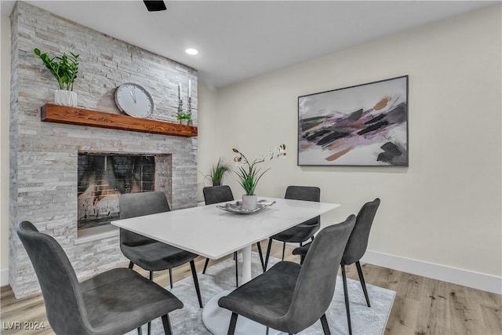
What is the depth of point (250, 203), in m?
1.89
